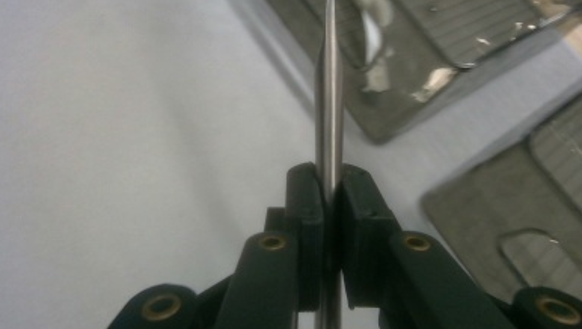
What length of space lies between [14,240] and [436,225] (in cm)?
20.6

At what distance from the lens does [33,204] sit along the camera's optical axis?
14.6 cm

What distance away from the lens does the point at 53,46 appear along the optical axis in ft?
0.584

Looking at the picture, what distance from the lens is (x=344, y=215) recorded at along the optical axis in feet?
0.272

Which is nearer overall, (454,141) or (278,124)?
(278,124)

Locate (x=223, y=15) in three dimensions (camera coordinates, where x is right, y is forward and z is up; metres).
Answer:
(-0.044, 0.214, 0.097)

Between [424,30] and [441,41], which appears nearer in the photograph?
[424,30]

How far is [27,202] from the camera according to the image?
0.146 meters

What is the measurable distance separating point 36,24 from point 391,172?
0.708ft

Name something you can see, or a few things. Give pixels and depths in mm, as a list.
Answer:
- metal rod (327, 100): 90 mm

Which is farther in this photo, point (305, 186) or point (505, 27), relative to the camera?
point (505, 27)

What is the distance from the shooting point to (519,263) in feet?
0.495

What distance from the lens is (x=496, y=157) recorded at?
5.67 inches

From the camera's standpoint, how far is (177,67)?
0.627ft

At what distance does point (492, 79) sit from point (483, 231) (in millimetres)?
138

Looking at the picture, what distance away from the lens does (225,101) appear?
0.190 m

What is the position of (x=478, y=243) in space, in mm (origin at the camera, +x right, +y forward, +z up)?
(97, 165, -41)

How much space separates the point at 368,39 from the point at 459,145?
4.20 inches
